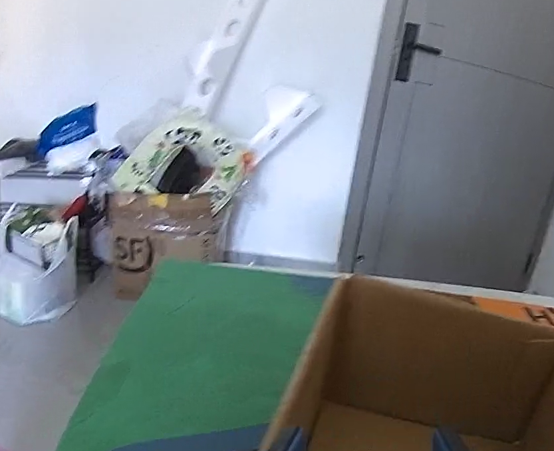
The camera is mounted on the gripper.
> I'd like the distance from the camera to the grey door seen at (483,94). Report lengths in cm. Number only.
177
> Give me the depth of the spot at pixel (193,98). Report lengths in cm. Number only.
177
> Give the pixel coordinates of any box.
(410,360)
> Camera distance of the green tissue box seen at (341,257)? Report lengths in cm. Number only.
green tissue box not found
